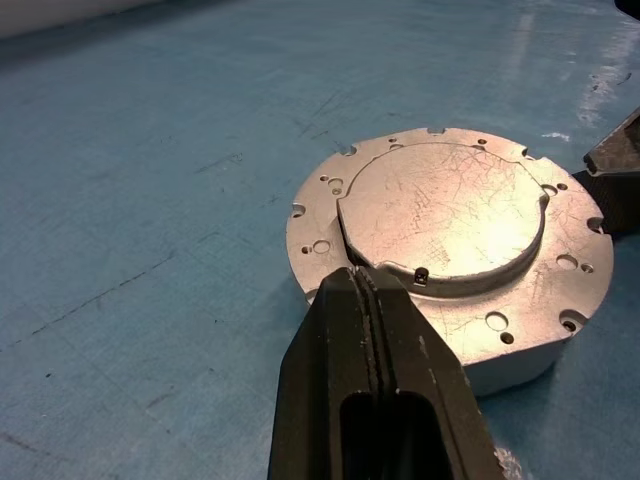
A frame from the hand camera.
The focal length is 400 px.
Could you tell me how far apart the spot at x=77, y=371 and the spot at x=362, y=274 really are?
Approximately 4.0 in.
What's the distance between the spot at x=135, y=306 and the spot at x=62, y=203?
Straight line: 3.5 in.
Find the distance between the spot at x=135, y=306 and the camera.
Depth: 5.7 in.
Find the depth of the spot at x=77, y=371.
I'd say 5.0 in.
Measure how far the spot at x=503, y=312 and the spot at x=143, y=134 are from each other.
I get 9.0 in.
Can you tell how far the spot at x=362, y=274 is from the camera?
3.9 in or so.
